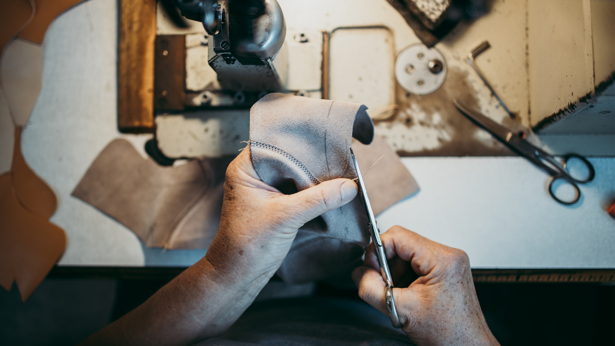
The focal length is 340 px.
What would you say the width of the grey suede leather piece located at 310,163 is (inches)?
5.3

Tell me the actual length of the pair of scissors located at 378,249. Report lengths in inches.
7.1

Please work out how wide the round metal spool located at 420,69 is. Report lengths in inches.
2.6

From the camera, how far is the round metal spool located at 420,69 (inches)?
18.1

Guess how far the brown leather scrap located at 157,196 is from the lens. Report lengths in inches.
18.3

